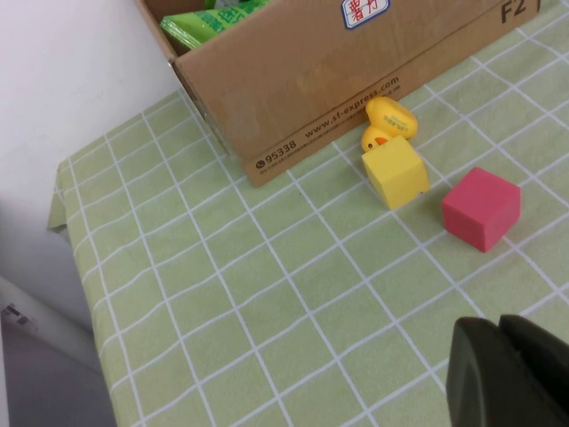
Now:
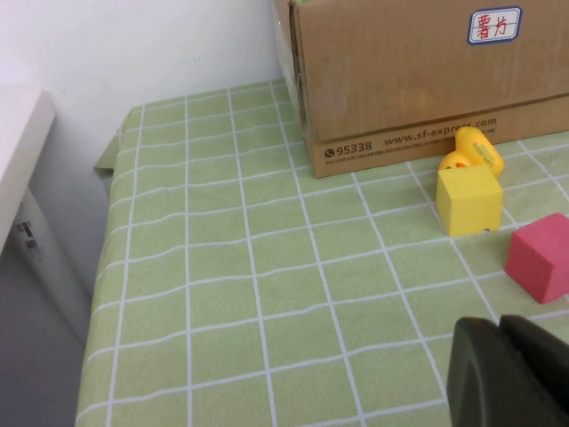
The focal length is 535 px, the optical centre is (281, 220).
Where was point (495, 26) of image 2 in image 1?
[367, 5]
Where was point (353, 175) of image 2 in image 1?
[289, 173]
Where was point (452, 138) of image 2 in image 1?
[364, 109]
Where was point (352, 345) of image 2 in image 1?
[340, 348]
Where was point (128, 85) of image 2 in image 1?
[46, 145]
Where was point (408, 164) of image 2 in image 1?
[334, 144]
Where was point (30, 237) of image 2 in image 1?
[19, 315]
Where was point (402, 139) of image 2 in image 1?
[320, 127]
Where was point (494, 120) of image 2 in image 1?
[396, 78]
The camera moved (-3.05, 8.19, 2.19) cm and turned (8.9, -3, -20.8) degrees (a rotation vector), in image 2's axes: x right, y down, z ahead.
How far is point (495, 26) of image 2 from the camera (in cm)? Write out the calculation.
In image 1: (367, 5)
Lens distortion: small
Corrected for the turn = (367, 5) rotated by (-8.9, 3, 20.8) degrees = (445, 140)
Parallax in y = 140 − 26 = 114 px
Pixels from centre = 140 − 220 = -80 px
Depth = (focal length × move down − pixels from centre × move ahead) ÷ parallax = (535 × 8.19 − (-80) × 2.19) ÷ 114 = (4381.65 − (-175.2)) ÷ 114 = 4556.85 ÷ 114 = 40.0 cm
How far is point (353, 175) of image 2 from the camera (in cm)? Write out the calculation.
In image 1: (289, 173)
Lens distortion: small
Corrected for the turn = (289, 173) rotated by (-8.9, 3, 20.8) degrees = (318, 265)
Parallax in y = 265 − 175 = 90 px
Pixels from centre = 265 − 220 = 45 px
Depth = (focal length × move down − pixels from centre × move ahead) ÷ parallax = (535 × 8.19 − 45 × 2.19) ÷ 90 = (4381.65 − 98.55) ÷ 90 = 4283.1 ÷ 90 = 47.6 cm
